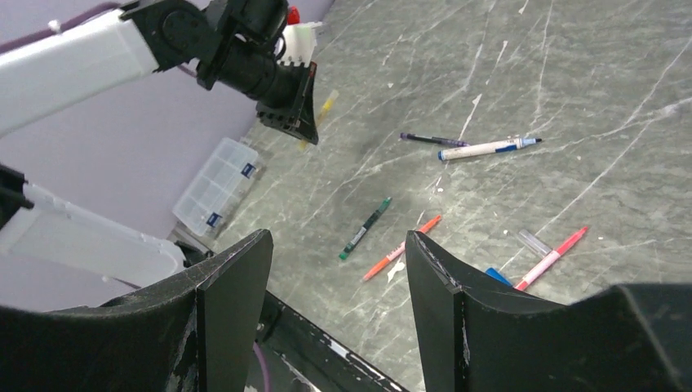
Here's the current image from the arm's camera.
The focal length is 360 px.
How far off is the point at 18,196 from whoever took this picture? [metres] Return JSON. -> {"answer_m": 0.340}
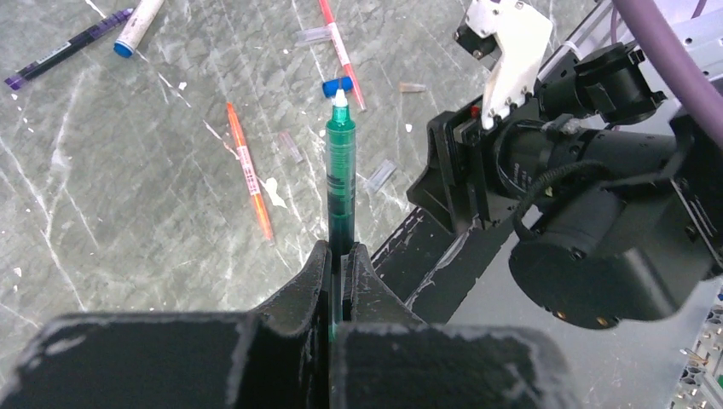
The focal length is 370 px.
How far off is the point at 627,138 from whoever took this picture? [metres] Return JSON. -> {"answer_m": 0.207}
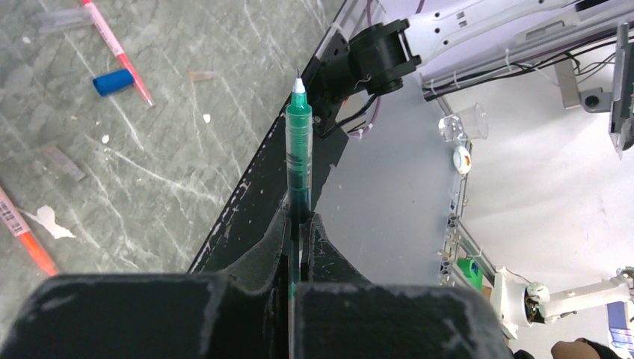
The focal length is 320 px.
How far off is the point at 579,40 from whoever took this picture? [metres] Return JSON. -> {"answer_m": 0.585}
